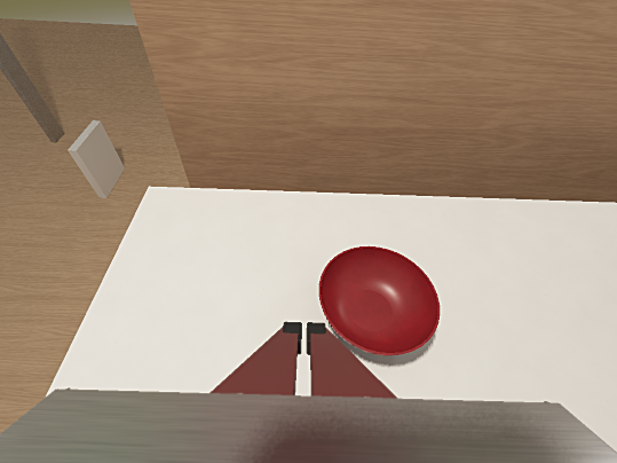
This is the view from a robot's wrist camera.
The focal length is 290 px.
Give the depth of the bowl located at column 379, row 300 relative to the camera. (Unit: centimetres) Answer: Approximately 48.8 centimeters.
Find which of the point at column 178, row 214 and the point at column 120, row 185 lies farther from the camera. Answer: The point at column 120, row 185.
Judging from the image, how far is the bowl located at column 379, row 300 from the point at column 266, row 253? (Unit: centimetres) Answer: Approximately 21.7 centimeters.
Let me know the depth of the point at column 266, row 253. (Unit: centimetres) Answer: Approximately 53.9 centimeters.
